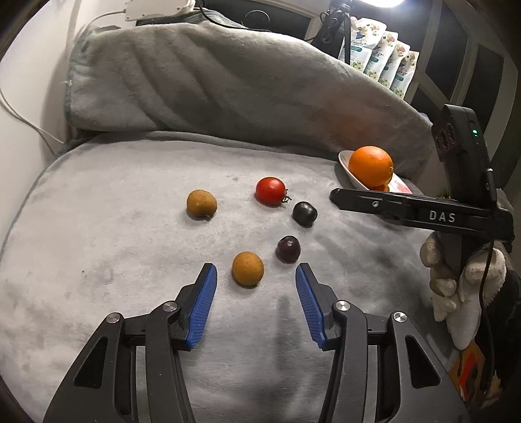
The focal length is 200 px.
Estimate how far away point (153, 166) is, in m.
0.23
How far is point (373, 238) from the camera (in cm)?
23.3
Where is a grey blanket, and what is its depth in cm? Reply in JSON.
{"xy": [263, 88], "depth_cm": 25.1}
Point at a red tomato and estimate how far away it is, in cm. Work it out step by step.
Pixel: (270, 190)
Opposite edges: (264, 177), (276, 205)
Apparent size = √((276 − 264)² + (205 − 177)²) = 30 px
True size ≈ 3.4 cm
Depth = focal length × true size / apparent size = 200 × 3.4 / 30 = 22.7 cm
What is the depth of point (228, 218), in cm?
20.0
